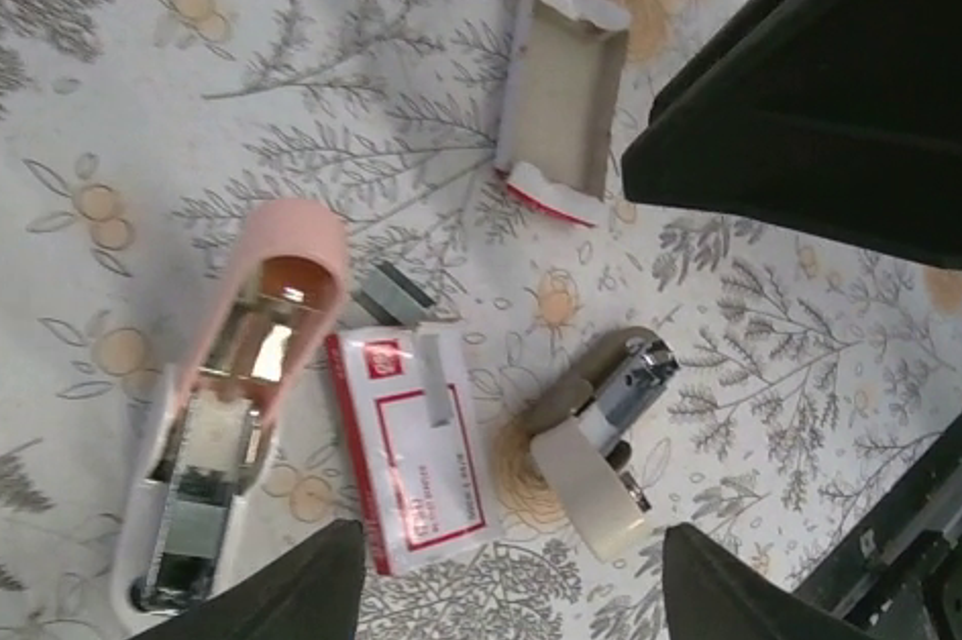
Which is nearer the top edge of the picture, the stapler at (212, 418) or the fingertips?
The stapler at (212, 418).
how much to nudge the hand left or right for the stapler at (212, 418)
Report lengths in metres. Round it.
0.07 m left.
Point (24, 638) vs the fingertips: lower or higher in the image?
Lower.
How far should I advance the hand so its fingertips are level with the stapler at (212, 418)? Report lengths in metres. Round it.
About 0.04 m.
